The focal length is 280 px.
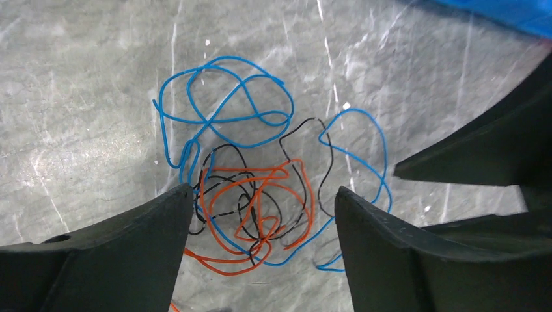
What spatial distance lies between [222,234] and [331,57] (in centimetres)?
17.4

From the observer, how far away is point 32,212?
175mm

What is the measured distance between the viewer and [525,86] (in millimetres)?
152

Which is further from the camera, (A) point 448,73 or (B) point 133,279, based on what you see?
(A) point 448,73

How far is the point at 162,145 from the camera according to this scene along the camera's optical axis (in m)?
0.199

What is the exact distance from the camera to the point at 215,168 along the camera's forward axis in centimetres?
21.1

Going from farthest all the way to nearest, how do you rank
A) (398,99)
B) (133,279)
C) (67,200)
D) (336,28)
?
1. (398,99)
2. (336,28)
3. (67,200)
4. (133,279)

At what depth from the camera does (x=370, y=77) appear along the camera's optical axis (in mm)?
259

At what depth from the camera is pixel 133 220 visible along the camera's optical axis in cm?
9.3

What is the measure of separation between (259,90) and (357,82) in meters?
0.094

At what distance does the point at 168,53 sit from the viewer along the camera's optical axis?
0.198 metres

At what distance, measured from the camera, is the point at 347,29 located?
0.249m

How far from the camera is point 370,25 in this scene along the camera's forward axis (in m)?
0.257

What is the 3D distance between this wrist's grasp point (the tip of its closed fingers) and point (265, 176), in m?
0.078

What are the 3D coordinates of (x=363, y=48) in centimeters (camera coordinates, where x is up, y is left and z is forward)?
(10.0, -8.1, 25.5)

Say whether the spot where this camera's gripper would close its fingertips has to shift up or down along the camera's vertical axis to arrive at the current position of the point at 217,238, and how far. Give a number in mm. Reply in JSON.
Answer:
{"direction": "down", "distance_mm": 45}

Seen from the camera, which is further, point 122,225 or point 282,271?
point 282,271

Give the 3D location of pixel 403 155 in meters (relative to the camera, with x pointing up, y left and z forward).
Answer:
(0.003, -0.126, 0.276)

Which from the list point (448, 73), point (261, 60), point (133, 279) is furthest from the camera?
point (448, 73)

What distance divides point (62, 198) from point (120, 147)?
47mm

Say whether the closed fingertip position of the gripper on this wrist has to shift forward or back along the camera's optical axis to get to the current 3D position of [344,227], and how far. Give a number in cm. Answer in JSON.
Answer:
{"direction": "back", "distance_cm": 2.2}

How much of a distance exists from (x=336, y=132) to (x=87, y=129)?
7.47 inches

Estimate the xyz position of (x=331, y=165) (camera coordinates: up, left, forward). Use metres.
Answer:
(-0.007, -0.049, 0.248)

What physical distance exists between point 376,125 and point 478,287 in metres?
0.229

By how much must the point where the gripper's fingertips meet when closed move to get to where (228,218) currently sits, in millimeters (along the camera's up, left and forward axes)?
(-30, 30, 69)

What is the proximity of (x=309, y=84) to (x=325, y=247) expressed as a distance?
5.63 inches
